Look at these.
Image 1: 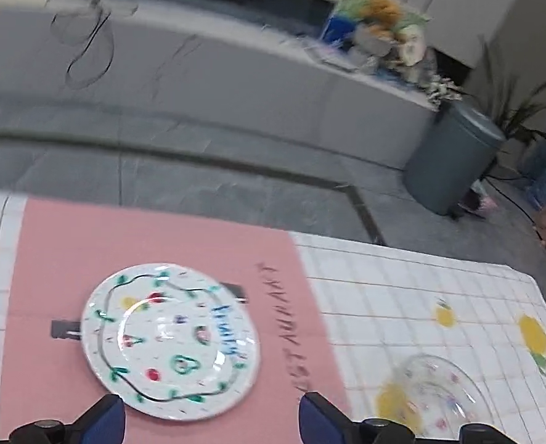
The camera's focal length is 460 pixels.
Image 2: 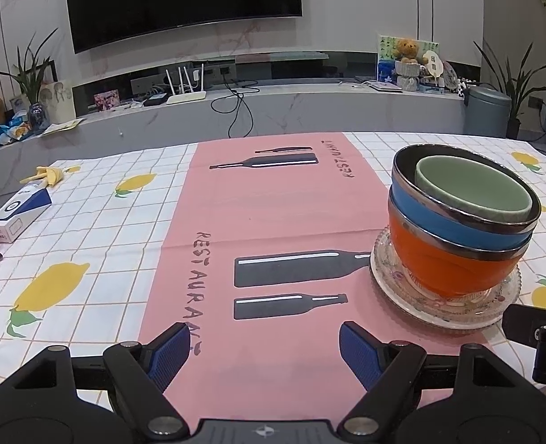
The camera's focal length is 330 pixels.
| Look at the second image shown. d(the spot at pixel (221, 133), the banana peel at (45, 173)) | 42 inches |
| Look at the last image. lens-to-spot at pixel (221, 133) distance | 61 inches |
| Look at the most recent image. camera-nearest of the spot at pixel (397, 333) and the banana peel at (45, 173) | the spot at pixel (397, 333) |
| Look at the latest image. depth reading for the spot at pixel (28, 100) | 57 inches |
